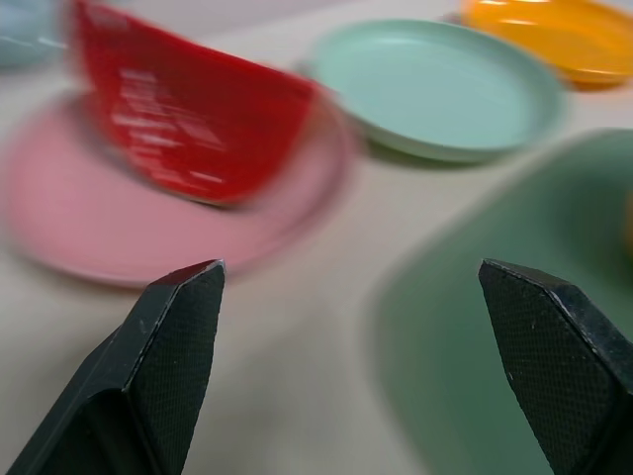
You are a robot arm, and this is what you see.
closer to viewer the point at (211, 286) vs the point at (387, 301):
the point at (211, 286)
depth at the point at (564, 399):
6.8 centimetres
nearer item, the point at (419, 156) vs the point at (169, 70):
the point at (169, 70)
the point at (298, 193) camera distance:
22.7 centimetres
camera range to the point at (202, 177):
21.8 centimetres
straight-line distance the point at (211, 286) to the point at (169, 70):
15.8 centimetres
